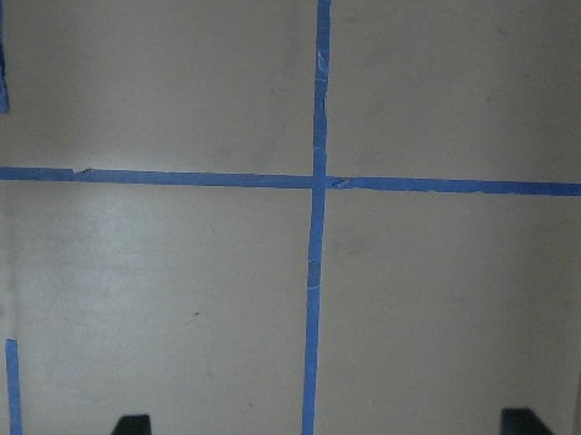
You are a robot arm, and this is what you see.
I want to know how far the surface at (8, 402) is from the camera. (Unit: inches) 18.7 in
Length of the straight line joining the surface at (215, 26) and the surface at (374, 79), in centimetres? 12.4 cm
